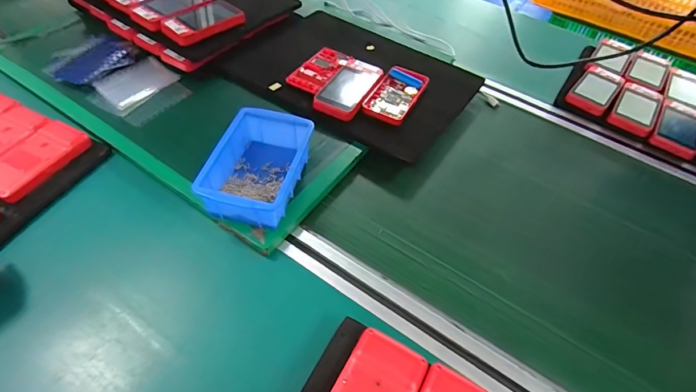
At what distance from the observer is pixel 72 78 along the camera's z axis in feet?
1.920

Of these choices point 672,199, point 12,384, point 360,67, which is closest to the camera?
point 12,384

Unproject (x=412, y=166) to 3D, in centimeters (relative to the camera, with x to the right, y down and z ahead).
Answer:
(9.2, -4.3, 56.6)

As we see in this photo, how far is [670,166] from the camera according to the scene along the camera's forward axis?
24.15 inches

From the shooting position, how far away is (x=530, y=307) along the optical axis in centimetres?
45.8

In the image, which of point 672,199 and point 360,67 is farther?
point 360,67

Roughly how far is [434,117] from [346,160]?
0.544ft

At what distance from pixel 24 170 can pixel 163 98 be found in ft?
0.647

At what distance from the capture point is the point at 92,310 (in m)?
0.475

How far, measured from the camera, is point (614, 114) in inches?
25.57

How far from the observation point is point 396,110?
57.8 cm

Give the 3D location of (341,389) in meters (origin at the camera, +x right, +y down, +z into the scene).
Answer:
(-0.005, 0.159, 0.323)

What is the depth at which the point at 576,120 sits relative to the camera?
67.8cm

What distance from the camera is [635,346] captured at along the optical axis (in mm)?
415

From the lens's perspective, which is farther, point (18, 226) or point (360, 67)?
point (360, 67)

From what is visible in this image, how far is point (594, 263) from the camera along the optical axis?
1.568ft

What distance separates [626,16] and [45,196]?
1.755 m

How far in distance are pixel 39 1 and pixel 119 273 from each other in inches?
27.55

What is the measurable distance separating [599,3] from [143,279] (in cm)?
169.0

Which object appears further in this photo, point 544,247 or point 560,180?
point 560,180

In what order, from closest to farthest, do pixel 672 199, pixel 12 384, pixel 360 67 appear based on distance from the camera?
pixel 12 384 → pixel 672 199 → pixel 360 67

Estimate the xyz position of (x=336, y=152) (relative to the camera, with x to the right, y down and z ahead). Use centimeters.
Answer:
(-1.6, -5.9, 54.0)

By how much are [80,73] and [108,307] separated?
1.157ft
